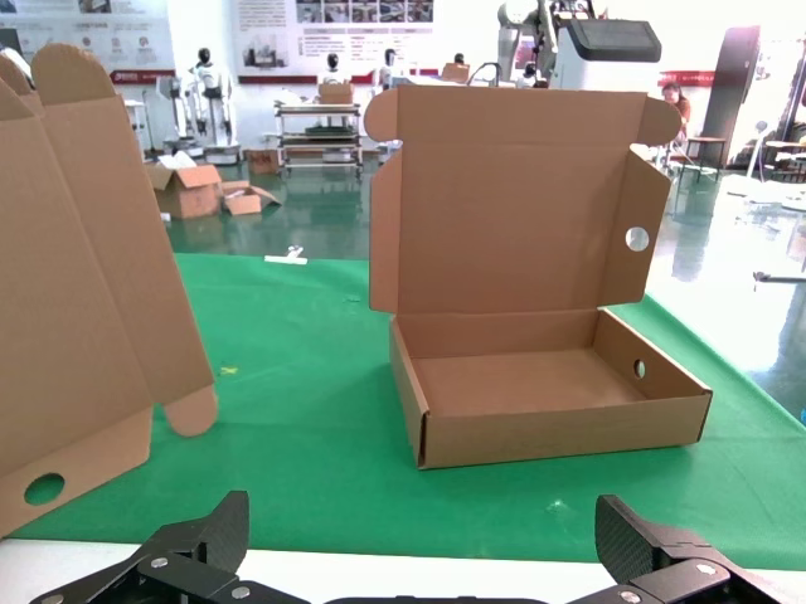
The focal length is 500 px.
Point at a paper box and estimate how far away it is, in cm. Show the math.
Position in the image: (185, 189)
Edge pixels: (182, 218), (183, 169)
Apparent size = √((183 − 182)² + (218 − 169)²) = 49 px
True size ≈ 30.0 cm
Depth = focal length × true size / apparent size = 500 × 30.0 / 49 = 306.1 cm
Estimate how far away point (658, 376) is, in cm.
44.5
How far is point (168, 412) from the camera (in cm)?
38.5
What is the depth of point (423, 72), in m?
4.854
